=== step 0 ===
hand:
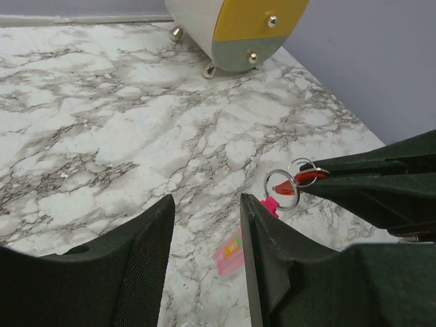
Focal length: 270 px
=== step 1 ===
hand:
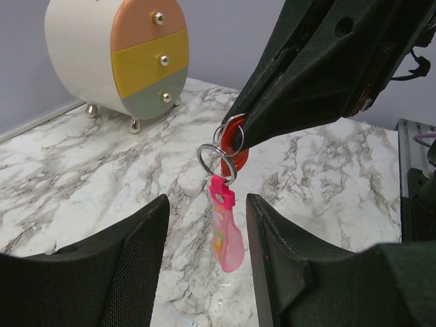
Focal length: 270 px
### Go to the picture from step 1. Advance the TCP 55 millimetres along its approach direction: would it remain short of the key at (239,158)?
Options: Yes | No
No

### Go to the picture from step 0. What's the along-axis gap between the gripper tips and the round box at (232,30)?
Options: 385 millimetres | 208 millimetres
385 millimetres

